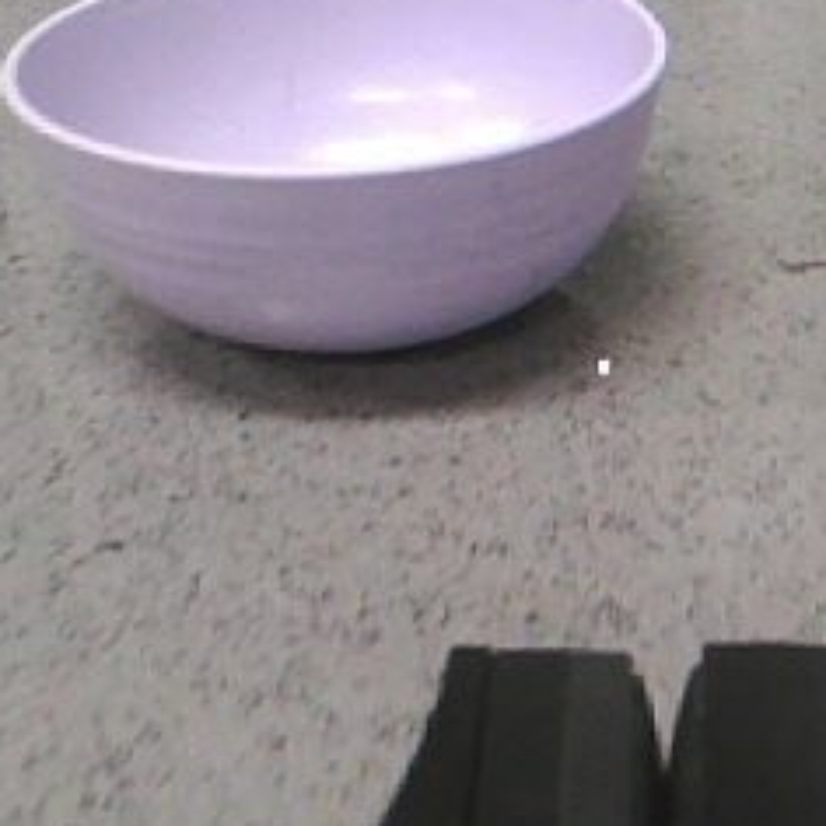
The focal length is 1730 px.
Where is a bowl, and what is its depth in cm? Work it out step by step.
Pixel: (379, 225)
Edges: (33, 152), (642, 152)
Size in the image = 642 - 33 = 609 px
Physical size: about 11.6 cm
Depth = focal length * physical size / size in the image = 1730 * 11.6 / 609 = 33.0 cm
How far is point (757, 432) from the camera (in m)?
0.340
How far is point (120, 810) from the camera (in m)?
0.249
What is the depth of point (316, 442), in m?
0.336
